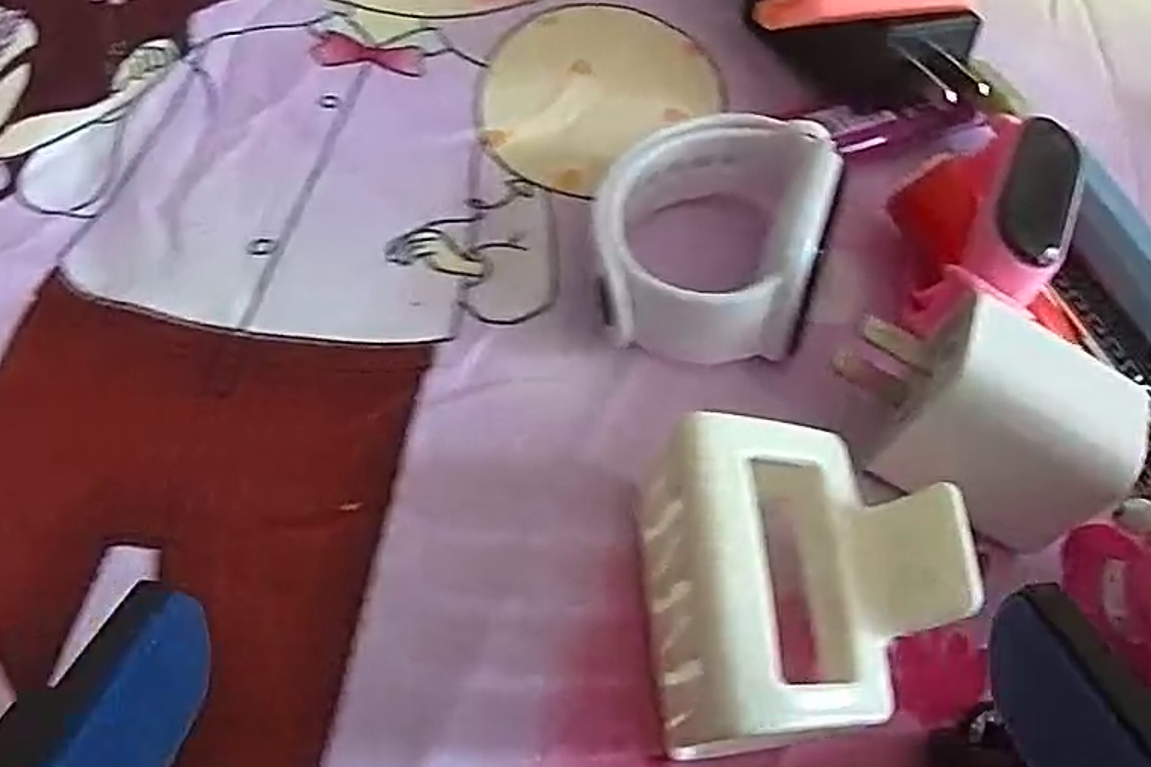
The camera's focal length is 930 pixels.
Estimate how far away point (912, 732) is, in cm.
15.0
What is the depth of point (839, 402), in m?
0.186
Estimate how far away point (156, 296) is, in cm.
16.5
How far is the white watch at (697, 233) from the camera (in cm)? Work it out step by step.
Real size ≈ 4.4 cm
Edges: (592, 216), (819, 254)
Size in the image = √((819 − 592)² + (254 − 216)²) = 230 px
Depth = focal length × real size ÷ size in the image = 930 × 4.4 ÷ 230 = 17.8 cm
